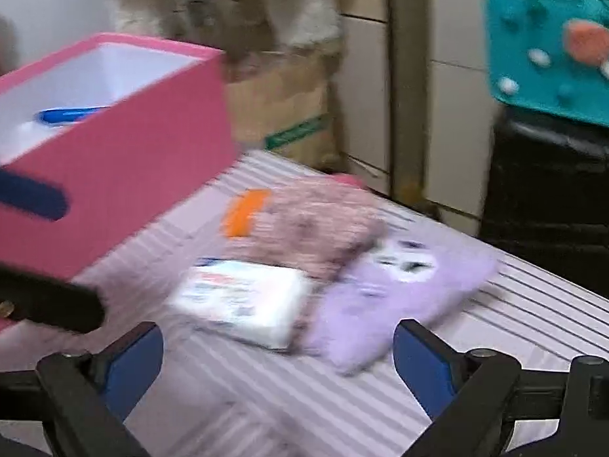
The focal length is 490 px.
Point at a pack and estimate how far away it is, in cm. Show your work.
Position in the image: (244, 299)
Edges: (226, 334), (252, 262)
Apparent size = √((252 - 226)² + (334 - 262)²) = 77 px
True size ≈ 4.6 cm
Depth = focal length · true size / apparent size = 490 · 4.6 / 77 = 29.3 cm
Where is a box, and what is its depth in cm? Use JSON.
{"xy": [119, 170], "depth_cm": 34.9}
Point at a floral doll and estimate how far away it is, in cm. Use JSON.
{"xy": [316, 225], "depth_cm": 28.0}
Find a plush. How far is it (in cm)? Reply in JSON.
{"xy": [387, 290], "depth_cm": 26.3}
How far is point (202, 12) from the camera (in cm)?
147.7
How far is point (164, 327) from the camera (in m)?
0.305
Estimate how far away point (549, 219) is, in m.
0.752
